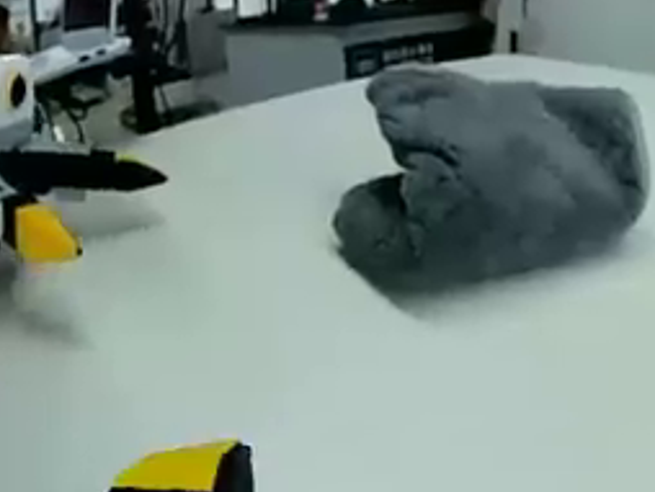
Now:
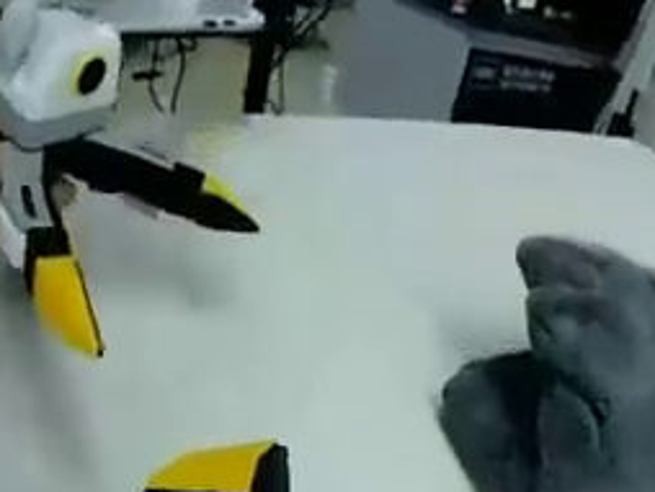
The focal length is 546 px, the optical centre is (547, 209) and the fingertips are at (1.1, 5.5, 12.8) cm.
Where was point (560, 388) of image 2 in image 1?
[413, 156]
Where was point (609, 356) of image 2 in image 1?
[450, 117]
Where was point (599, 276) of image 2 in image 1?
[436, 79]
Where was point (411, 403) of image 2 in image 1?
[311, 250]
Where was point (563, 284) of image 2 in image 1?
[401, 86]
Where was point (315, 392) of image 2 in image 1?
[229, 269]
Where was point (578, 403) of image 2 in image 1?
[430, 158]
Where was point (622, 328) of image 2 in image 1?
[458, 95]
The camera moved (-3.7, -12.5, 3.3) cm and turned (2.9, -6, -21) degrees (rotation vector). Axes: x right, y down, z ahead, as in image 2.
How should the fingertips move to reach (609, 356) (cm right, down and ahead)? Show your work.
Match in image 1: (450, 117)
Lens distortion: small
Corrected for the turn = (450, 117) rotated by (-2.9, 6, 21) degrees = (541, 128)
Parallax in y = 128 - 356 = -228 px
Pixels from centre = 128 - 209 = -81 px
Depth = (focal length × move down - pixels from centre × move ahead) / parallax = (546 × (-12.5) - (-81) × 3.3) / (-228) = (-6825 - (-267.3)) / (-228) = -6557.7 / (-228) = 28.8 cm
Right of the camera ≈ 3.4 cm
Down from the camera ≈ 8.0 cm
Offset = (right, down, depth) - fingertips = (3.4, 8.0, 28.8) - (1.1, 5.5, 12.8) = (2.3, 2.5, 16.0) cm
Between the fingers? no
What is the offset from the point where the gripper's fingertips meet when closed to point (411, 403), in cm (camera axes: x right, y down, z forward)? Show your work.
Match in image 1: (311, 250)
Lens distortion: too large to triangulate
Estimated depth ≈ 31.2 cm
Right of the camera ≈ -8.3 cm
Down from the camera ≈ 11.9 cm
Offset = (right, down, depth) - fingertips = (-8.3, 11.9, 31.2) - (1.1, 5.5, 12.8) = (-9.4, 6.4, 18.4) cm
Between the fingers? no
